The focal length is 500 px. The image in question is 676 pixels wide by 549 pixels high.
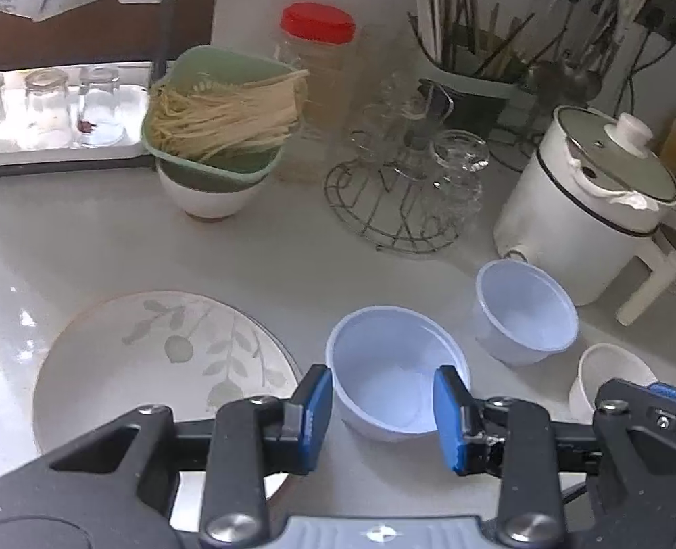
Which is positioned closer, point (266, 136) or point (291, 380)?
point (291, 380)

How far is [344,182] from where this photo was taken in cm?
61.2

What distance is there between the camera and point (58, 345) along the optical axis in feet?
1.039

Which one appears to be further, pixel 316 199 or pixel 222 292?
pixel 316 199

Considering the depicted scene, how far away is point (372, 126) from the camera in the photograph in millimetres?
559

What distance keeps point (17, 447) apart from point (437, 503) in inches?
12.81

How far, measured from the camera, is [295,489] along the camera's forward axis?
1.139ft

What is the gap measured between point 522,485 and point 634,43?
3.222ft

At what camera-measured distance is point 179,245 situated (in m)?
0.482

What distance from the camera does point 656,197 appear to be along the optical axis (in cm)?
44.1

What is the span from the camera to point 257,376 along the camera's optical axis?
1.212 ft

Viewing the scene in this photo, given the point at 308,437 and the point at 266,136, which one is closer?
the point at 308,437

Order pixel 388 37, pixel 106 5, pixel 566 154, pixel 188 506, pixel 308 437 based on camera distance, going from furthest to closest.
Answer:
pixel 388 37
pixel 566 154
pixel 106 5
pixel 188 506
pixel 308 437

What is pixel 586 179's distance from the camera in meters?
0.461

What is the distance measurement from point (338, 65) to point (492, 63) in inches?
8.49

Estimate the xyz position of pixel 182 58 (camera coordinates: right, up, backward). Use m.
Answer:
(-0.158, 0.212, -0.458)

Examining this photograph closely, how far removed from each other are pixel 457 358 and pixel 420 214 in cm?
23.4

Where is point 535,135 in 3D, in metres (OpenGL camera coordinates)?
(0.343, 0.243, -0.821)

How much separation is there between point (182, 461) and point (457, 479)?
0.343 meters

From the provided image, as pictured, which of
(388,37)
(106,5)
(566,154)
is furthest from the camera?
(388,37)

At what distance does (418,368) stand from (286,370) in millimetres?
144

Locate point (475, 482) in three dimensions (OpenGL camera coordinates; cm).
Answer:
(11.1, -17.4, -38.8)

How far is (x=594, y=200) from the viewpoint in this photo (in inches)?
18.27
